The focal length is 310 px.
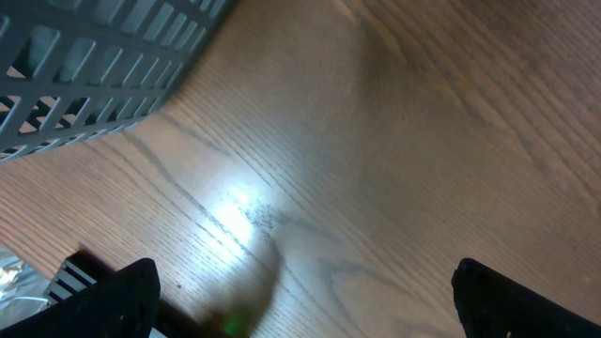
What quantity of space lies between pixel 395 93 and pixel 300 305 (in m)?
0.256

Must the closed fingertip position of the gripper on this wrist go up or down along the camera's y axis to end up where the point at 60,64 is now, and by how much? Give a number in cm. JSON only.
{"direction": "up", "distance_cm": 8.5}

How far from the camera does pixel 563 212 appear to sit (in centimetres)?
30.8

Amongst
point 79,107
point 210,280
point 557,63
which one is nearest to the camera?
point 79,107

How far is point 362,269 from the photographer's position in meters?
0.337

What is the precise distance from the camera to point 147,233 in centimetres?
35.1

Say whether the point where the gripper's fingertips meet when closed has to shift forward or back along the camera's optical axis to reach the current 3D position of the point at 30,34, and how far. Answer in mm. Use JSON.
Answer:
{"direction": "forward", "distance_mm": 31}

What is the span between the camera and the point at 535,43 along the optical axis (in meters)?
0.282

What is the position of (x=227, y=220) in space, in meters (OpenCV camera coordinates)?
(-0.083, 0.056, 0.339)

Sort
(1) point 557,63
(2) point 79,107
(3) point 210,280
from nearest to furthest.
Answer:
(2) point 79,107 → (1) point 557,63 → (3) point 210,280

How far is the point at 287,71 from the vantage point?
0.305m

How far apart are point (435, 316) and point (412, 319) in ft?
0.082

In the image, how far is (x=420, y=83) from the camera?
11.68 inches

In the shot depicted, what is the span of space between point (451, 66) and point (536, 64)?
3.09 inches

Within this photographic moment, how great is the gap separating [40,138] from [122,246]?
22.4cm

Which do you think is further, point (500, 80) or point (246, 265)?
point (246, 265)

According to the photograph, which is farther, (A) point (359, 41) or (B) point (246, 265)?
(B) point (246, 265)

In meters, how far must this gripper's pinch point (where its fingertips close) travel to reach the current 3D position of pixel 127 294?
0.049

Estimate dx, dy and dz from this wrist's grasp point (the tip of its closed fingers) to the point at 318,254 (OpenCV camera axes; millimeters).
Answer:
(19, 61, 243)

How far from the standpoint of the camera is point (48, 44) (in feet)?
0.444

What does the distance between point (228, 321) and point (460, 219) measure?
0.950 ft

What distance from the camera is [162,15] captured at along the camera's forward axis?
19.2 centimetres

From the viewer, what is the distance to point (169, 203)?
0.341 metres

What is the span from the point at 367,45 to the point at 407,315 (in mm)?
295

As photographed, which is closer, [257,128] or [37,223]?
[257,128]

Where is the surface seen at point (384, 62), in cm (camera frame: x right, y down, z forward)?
(8.0, -10.4, 29.6)

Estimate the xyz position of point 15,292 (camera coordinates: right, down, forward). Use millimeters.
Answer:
(-361, 155, 381)
